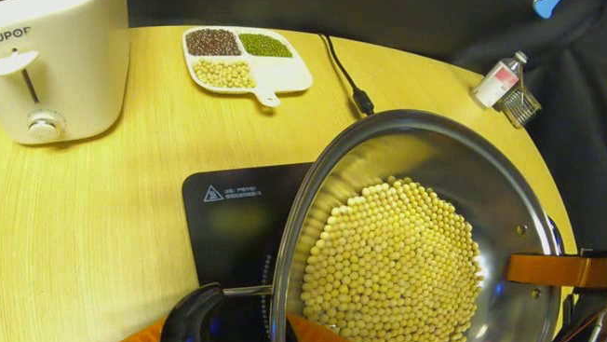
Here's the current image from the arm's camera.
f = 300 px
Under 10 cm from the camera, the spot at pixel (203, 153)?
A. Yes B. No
B. No
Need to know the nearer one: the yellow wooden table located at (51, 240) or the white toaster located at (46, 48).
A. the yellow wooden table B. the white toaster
B. the white toaster
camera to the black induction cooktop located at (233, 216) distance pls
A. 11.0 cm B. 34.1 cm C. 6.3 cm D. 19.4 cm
D. 19.4 cm
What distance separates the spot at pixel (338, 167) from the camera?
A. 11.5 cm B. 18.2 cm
B. 18.2 cm
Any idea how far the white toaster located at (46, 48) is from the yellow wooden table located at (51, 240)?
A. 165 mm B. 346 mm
A. 165 mm
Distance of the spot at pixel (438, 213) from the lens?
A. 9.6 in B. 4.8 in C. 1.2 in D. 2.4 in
A. 9.6 in
